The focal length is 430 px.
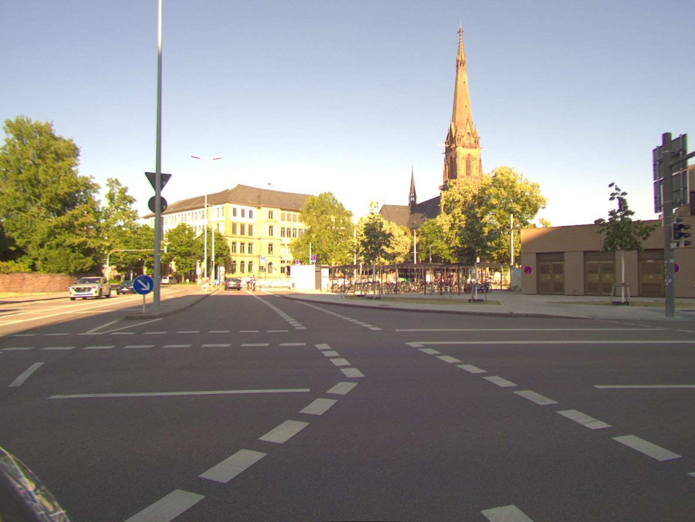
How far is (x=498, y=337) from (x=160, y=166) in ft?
39.6

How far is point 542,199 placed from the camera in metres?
70.8

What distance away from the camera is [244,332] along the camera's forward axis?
10.6 metres

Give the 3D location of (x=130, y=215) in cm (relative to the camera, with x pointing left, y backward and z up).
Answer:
(3122, -6405, 639)

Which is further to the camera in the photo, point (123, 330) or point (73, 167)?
point (73, 167)

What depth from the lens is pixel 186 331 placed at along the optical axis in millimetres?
10783

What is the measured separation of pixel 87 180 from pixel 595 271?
6169 centimetres

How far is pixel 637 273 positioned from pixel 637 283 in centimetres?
57

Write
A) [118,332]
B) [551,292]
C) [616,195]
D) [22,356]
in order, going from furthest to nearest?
1. [551,292]
2. [616,195]
3. [118,332]
4. [22,356]

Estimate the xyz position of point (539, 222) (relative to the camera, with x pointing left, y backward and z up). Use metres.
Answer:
(-33.31, -73.44, 6.47)

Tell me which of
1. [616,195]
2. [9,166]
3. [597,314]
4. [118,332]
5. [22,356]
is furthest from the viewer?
[9,166]

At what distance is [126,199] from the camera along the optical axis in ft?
209

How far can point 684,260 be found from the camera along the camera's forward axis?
24189 millimetres

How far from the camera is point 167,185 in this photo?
15.1m

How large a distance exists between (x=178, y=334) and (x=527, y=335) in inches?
314

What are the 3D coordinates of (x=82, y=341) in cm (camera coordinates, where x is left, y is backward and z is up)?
(550, -930, -162)

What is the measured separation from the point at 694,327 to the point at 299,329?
10637 millimetres

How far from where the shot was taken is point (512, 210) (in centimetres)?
7293

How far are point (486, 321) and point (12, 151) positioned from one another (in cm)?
7028

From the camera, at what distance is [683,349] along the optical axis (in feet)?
25.7

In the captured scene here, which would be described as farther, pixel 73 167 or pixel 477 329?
pixel 73 167

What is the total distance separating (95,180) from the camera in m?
63.1
